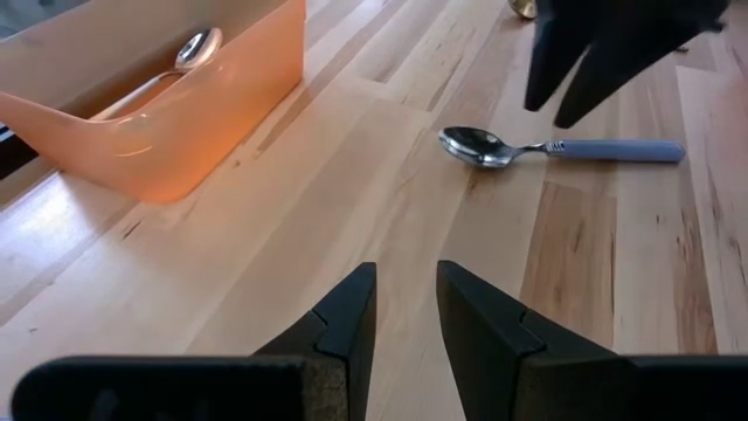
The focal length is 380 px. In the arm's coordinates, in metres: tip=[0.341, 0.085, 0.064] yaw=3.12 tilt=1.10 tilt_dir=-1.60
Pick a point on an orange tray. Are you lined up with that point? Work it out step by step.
Orange tray: at (149, 152)
Spot straight below the gripper: (400, 375)
Gap right in the picture ≈ -0.129 m
Gap up in the picture ≈ 0.096 m
Picture right, in the arm's axes = (cos(yaw), sin(yaw)) = (cos(3.12), sin(3.12)) = (-1.000, 0.022)
Picture up, in the arm's axes = (-sin(yaw), cos(yaw)) = (-0.022, -1.000)
Move = gap right × picture right + gap up × picture up = -0.129 × (-1.000, 0.022) + 0.096 × (-0.022, -1.000) = (0.127, -0.099) m
New position = tip + move = (0.341, 0.085) + (0.127, -0.099) = (0.468, -0.014) m
Distance to move = √(0.127² + (-0.099)²) = 0.161 m
Lined up (within 0.02 m)? 0.161 ≥ 0.02, so no
